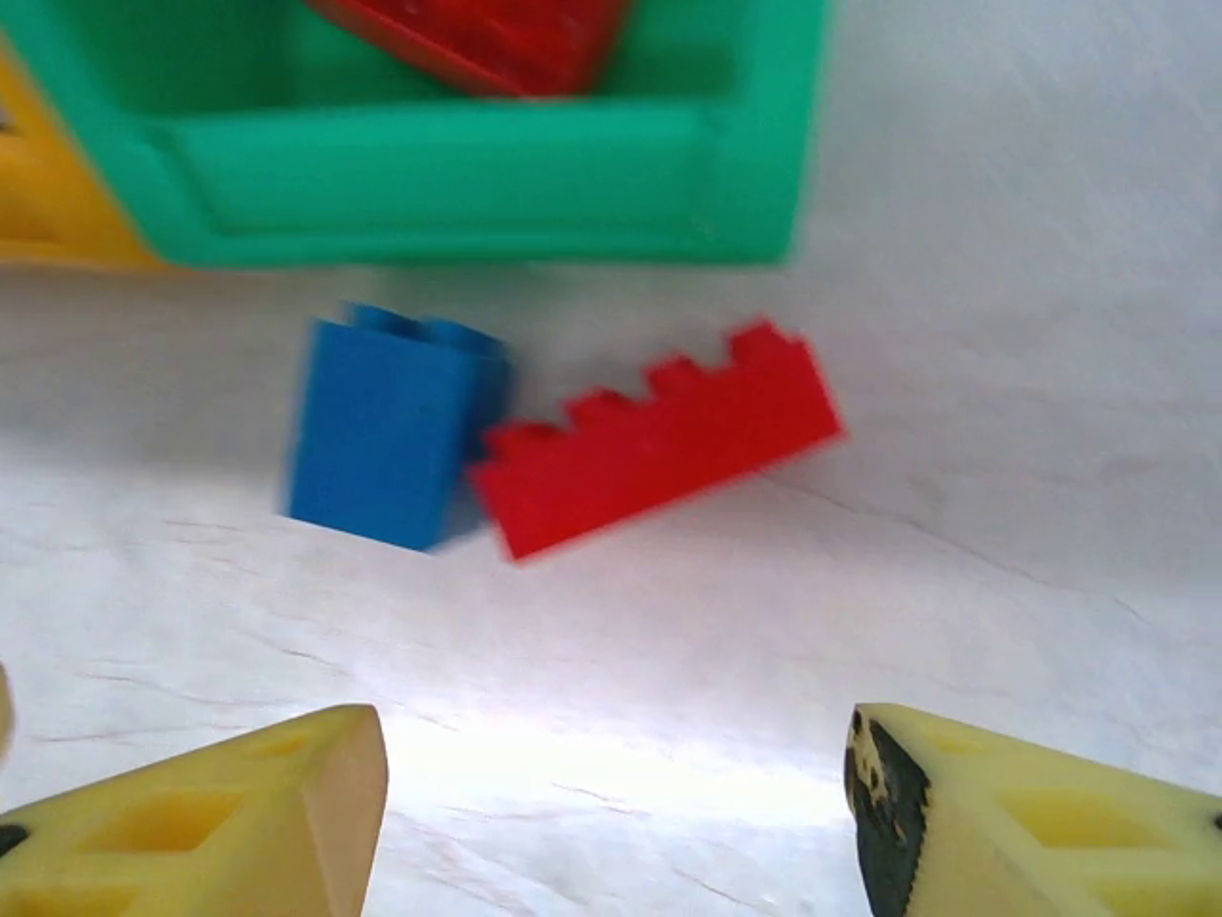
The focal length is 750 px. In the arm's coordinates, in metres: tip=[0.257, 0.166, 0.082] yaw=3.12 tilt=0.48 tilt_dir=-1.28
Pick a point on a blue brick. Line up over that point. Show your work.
Blue brick: at (405, 392)
Going straight down, the gripper lands at: (664, 619)
Error right in the picture ≈ -0.044 m
Error up in the picture ≈ 0.047 m
Picture right, in the arm's axes = (cos(yaw), sin(yaw)) = (cos(3.12), sin(3.12)) = (-1.000, 0.022)
Picture up, in the arm's axes = (-sin(yaw), cos(yaw)) = (-0.022, -1.000)
Move = error right × picture right + error up × picture up = -0.044 × (-1.000, 0.022) + 0.047 × (-0.022, -1.000) = (0.043, -0.048) m
New position = tip + move = (0.257, 0.166) + (0.043, -0.048) = (0.300, 0.118) m
Length of the move = √(0.043² + (-0.048)²) = 0.064 m
Already lined up (within 0.02 m)? 0.064 ≥ 0.02, so no
